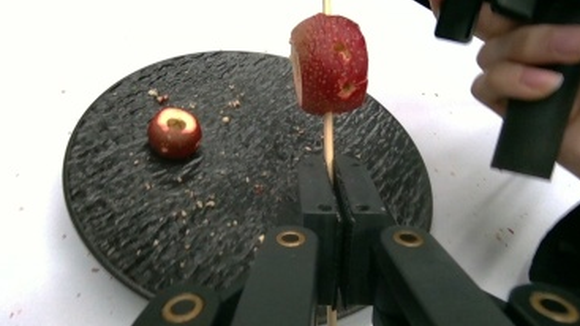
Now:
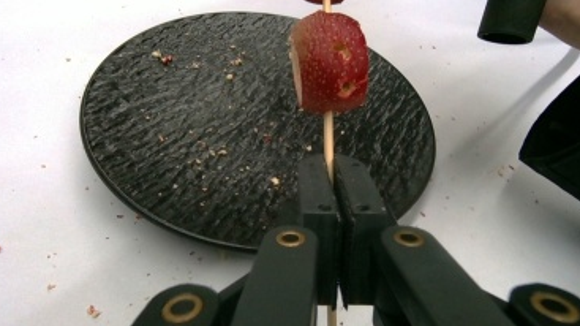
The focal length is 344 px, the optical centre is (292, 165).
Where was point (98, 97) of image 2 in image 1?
[86, 139]
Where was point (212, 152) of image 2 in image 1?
[199, 203]
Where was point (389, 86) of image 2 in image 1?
[388, 138]
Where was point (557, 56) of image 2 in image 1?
hidden
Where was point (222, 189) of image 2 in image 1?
[205, 246]
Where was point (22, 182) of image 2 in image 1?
out of view
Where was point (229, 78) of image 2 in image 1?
[225, 121]
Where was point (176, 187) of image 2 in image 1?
[156, 244]
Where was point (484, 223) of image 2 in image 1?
hidden
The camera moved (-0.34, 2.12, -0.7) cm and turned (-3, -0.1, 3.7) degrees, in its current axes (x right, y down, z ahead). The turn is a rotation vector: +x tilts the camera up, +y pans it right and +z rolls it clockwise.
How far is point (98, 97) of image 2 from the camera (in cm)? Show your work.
Same point in image 1: (86, 139)
Lens distortion: small
With the camera's turn undone = (86, 139) rotated by (3, 0.1, -3.7) degrees = (84, 134)
Disparity in y = 134 − 97 = 37 px
Pixels from centre = 134 − 165 = -31 px
Depth = (focal length × move down − pixels from centre × move ahead) / disparity = (344 × 2.12 − (-31) × (-0.7)) / 37 = (729.28 − 21.7) / 37 = 707.58 / 37 = 19.1 cm
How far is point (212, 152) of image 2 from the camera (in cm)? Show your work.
Same point in image 1: (199, 203)
Lens distortion: small
With the camera's turn undone = (199, 203) rotated by (3, 0.1, -3.7) degrees = (202, 191)
Disparity in y = 191 − 152 = 39 px
Pixels from centre = 191 − 165 = 26 px
Depth = (focal length × move down − pixels from centre × move ahead) / disparity = (344 × 2.12 − 26 × (-0.7)) / 39 = (729.28 − (-18.2)) / 39 = 747.48 / 39 = 19.2 cm
